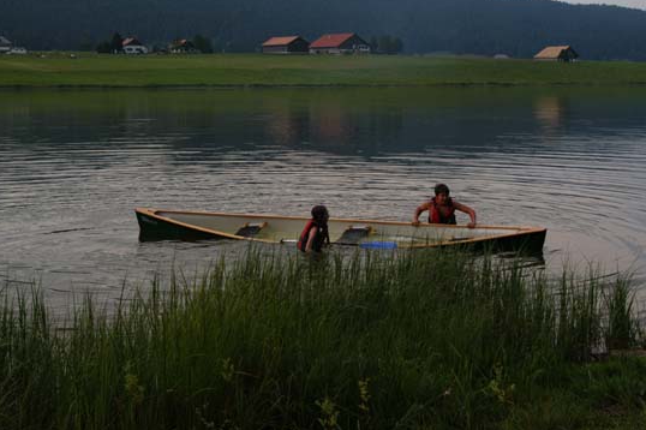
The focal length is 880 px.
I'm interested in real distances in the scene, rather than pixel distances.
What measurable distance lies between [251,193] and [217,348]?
56.4ft

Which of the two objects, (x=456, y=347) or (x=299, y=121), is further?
(x=299, y=121)

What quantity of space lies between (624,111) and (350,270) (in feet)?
182

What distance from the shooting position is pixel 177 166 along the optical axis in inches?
1230

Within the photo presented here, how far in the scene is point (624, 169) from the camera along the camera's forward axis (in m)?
30.0

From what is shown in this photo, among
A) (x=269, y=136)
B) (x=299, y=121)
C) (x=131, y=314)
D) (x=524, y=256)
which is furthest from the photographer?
(x=299, y=121)

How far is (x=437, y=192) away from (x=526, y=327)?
26.3 feet

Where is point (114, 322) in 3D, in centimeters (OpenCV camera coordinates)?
(-190, 98, 805)

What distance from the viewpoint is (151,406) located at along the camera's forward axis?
6.93 m

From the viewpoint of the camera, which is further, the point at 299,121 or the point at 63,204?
the point at 299,121

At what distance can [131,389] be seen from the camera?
692 cm

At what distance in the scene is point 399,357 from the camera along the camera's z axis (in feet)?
26.0

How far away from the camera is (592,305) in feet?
32.3

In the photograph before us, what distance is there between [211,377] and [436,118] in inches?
1897

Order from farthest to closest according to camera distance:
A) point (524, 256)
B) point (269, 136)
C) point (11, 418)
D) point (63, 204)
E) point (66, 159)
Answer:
point (269, 136)
point (66, 159)
point (63, 204)
point (524, 256)
point (11, 418)

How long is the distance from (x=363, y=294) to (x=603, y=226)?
11.9 m

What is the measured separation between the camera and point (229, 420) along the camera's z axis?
700 centimetres

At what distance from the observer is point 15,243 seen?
1774 cm

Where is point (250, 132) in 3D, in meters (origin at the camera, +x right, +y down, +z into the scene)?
(-3.66, -4.14, 44.26)

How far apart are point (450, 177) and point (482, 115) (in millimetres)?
29235

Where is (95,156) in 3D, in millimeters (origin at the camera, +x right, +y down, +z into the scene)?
(-8813, -2256, 34148)

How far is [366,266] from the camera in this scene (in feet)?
33.4

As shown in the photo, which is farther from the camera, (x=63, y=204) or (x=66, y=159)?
(x=66, y=159)
